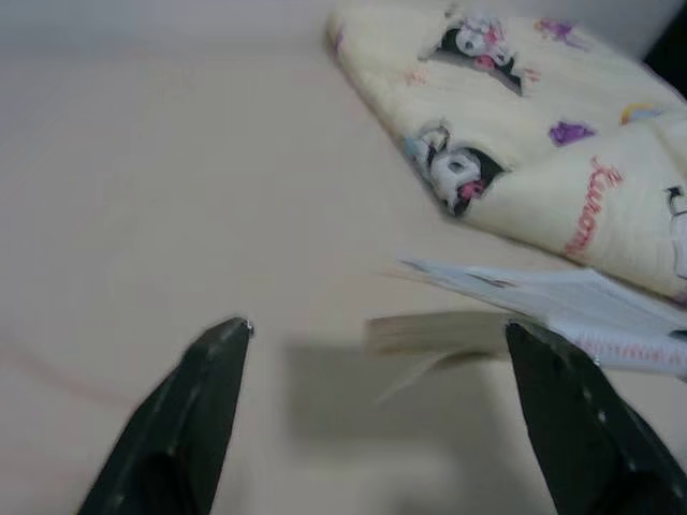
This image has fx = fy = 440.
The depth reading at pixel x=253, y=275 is 50 cm.
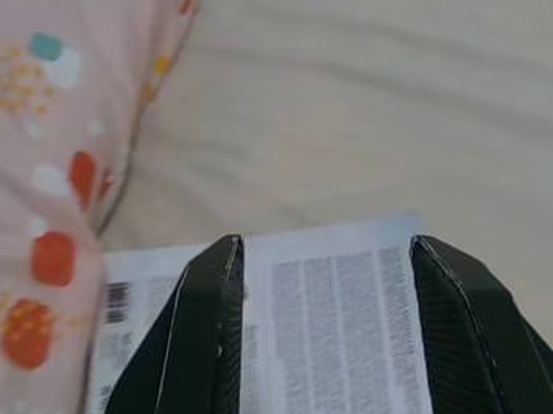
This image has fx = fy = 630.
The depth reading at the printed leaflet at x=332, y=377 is 35 cm.
